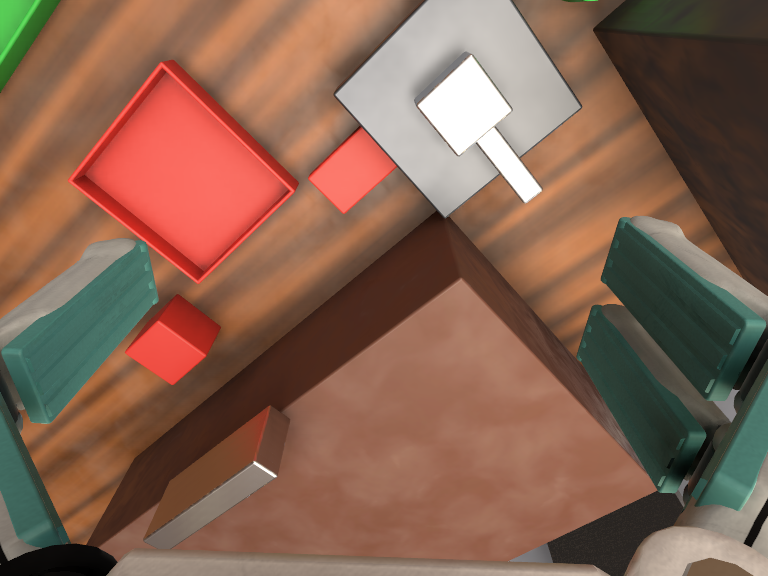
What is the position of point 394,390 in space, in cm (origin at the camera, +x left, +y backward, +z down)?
(-0.7, -32.7, 7.0)

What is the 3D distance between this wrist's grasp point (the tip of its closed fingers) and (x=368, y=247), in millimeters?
277

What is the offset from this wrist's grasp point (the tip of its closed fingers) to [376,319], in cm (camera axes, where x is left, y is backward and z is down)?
(0.3, -19.7, 2.4)

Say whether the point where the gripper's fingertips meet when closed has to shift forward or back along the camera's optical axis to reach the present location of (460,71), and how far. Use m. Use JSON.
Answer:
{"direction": "forward", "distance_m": 0.155}

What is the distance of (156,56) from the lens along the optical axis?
0.332 metres

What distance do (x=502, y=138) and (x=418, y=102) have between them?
0.060m

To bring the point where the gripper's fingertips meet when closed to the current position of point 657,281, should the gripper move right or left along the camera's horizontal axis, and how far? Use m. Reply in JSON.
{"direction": "right", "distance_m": 0.062}

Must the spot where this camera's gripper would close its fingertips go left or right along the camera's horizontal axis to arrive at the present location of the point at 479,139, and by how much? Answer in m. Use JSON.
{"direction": "right", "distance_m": 0.063}

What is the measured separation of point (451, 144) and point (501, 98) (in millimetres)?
40

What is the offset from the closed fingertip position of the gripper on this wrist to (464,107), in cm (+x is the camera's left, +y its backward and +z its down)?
(-5.2, -16.5, -11.0)

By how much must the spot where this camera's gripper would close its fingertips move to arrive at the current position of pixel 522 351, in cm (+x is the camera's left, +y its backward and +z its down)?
(-9.2, -18.0, 4.3)

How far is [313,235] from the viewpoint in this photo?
1.312ft

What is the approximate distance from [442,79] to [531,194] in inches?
3.87

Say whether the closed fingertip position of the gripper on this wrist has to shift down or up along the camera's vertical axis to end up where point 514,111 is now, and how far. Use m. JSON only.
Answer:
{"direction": "up", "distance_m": 0.117}

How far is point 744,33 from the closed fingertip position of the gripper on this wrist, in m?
0.186

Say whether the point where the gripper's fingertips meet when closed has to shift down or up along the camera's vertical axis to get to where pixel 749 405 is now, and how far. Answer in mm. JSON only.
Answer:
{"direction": "down", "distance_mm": 17}

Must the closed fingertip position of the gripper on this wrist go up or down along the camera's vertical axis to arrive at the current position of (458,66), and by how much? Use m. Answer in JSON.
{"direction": "up", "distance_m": 0.130}

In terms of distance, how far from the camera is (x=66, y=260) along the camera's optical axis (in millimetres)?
411

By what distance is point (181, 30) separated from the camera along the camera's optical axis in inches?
12.77

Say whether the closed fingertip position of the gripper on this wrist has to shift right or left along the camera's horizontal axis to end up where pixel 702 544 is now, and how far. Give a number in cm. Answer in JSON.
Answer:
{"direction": "right", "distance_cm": 3.1}
